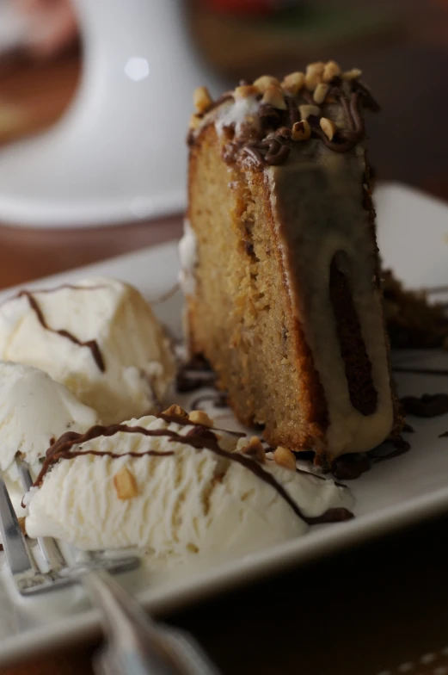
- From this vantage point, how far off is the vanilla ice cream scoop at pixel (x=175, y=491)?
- Approx. 0.316 m.
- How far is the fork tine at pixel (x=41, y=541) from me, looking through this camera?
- Approx. 0.317 m.
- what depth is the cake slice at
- Approx. 0.331 m.
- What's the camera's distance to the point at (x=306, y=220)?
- Approx. 0.331 m.
